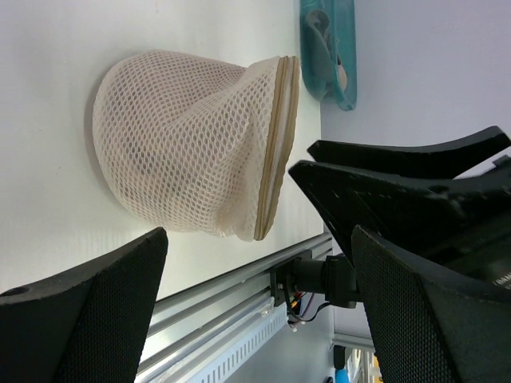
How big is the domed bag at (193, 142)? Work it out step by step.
Real size ≈ 15.6 cm
Edges: (188, 231), (198, 57)
Size in the image = √((198 − 188)² + (231 − 57)²) = 174 px
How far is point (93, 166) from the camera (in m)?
0.255
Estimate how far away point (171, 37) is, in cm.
33.7
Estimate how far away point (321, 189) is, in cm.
18.5
